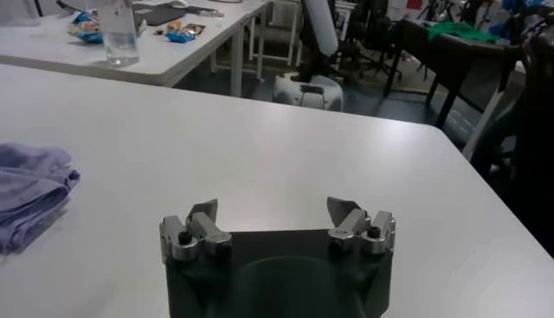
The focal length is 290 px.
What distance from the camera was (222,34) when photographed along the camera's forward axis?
44.80 inches

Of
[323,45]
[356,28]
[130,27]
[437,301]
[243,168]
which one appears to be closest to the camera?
[437,301]

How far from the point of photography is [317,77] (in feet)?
7.932

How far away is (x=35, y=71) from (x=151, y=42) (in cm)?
35.5

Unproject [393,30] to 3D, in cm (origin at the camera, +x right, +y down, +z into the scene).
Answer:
(110.5, -128.6, 278.4)

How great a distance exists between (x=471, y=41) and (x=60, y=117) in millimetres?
2237

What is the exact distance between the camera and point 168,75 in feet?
2.225

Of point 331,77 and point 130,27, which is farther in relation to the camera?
point 331,77

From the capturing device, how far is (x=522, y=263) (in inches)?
12.14

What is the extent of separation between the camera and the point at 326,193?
0.370 metres

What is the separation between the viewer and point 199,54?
0.884 m

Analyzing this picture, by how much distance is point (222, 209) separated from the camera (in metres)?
0.322

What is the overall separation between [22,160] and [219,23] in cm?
111.9

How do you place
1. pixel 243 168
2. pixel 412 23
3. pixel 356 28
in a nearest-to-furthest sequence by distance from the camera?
pixel 243 168 → pixel 412 23 → pixel 356 28

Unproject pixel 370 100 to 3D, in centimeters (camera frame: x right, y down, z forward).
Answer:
(91.4, -62.7, 291.6)

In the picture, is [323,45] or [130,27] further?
[323,45]

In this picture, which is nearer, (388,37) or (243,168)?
(243,168)

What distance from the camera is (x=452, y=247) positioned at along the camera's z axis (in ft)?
1.041

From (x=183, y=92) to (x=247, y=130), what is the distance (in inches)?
7.27

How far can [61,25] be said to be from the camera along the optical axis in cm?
91.6

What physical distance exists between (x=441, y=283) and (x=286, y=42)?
4.508 meters

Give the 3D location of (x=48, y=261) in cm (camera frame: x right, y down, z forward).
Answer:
(-20.1, 8.6, 24.6)

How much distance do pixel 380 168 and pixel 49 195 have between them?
41.3cm
